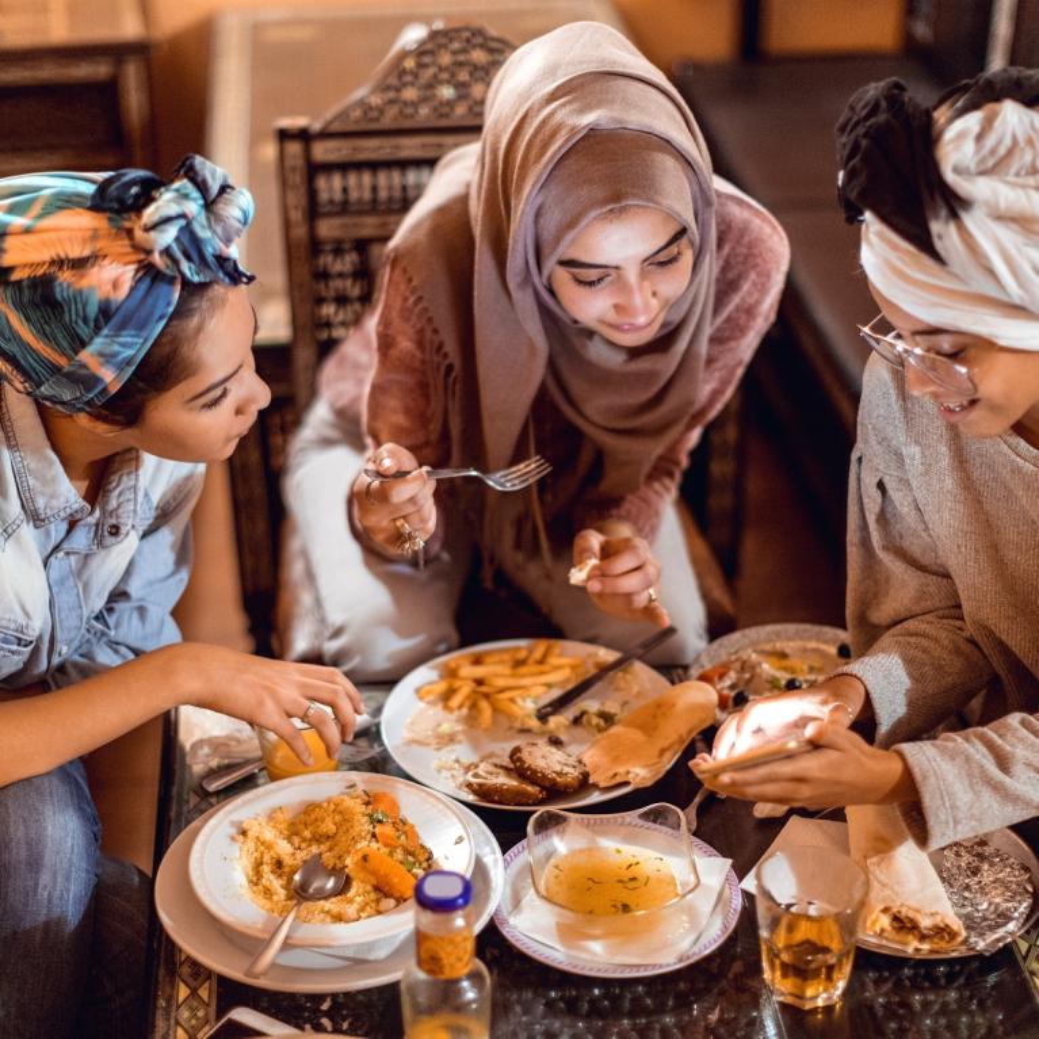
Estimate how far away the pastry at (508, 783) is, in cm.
156.4
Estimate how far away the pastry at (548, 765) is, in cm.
159.4
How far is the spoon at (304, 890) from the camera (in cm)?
136.0
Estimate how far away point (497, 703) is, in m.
1.699
